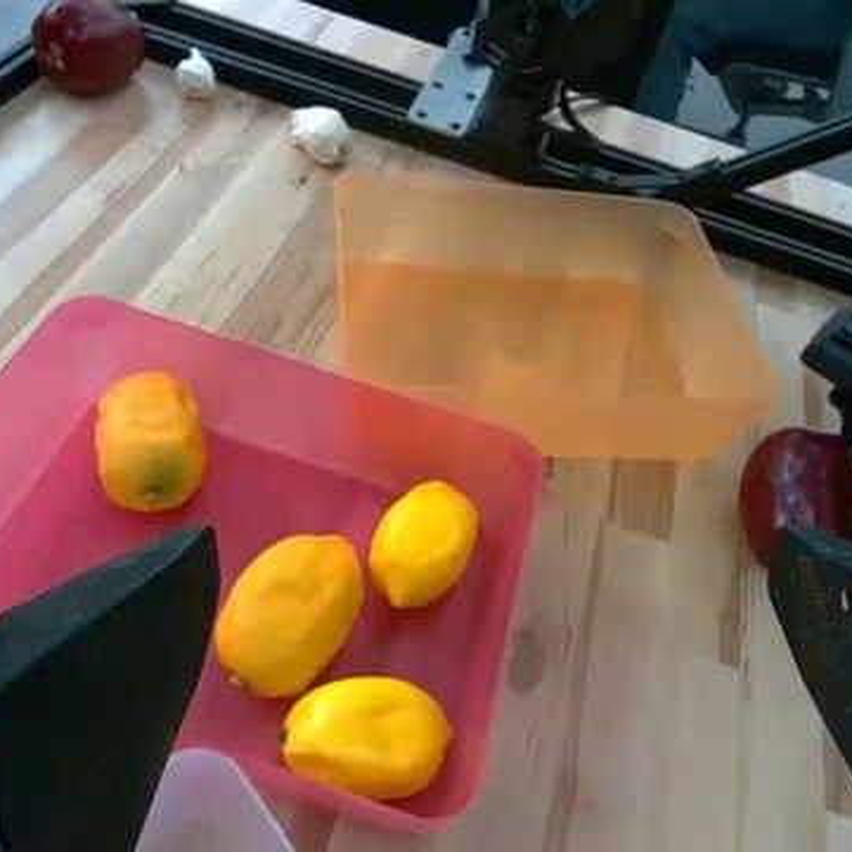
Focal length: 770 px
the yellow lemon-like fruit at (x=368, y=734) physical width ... 2 inches
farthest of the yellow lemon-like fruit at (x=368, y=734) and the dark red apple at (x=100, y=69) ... the dark red apple
